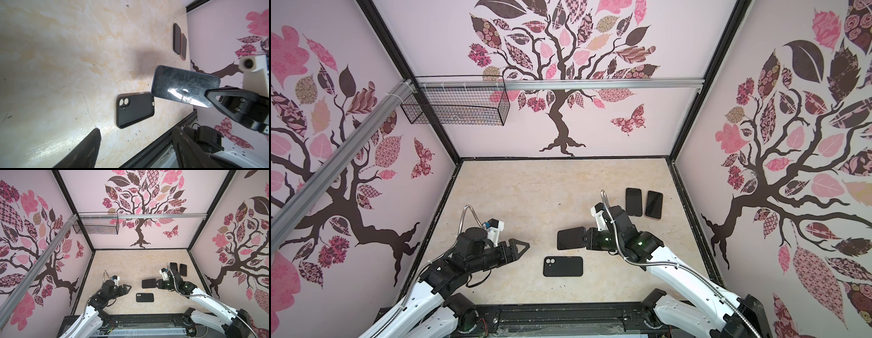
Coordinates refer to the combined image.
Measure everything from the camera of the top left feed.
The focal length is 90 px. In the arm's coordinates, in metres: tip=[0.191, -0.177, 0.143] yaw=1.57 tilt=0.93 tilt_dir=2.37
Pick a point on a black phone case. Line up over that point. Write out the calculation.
Black phone case: pixel (135, 110)
Where the gripper would land: (89, 115)
Error right in the image ≈ 0.127 m
Error up in the image ≈ -0.005 m, ignoring height (the point only appears above the landing spot because of the viewpoint)
Image right, in the arm's axes = (cos(yaw), sin(yaw)) = (cos(1.57), sin(1.57)) = (0.001, 1.000)
Image up, in the arm's axes = (-sin(yaw), cos(yaw)) = (-1.000, 0.001)
Move = error right × image right + error up × image up = 0.127 × (0.001, 1.000) + (-0.005) × (-1.000, 0.001) = (0.005, 0.127) m
Target = tip + move = (0.191, -0.177) + (0.005, 0.127) = (0.196, -0.050) m
Distance to move = √(0.005² + 0.127²) = 0.127 m
Lined up before the move (within 0.02 m)? 0.127 ≥ 0.02, so no
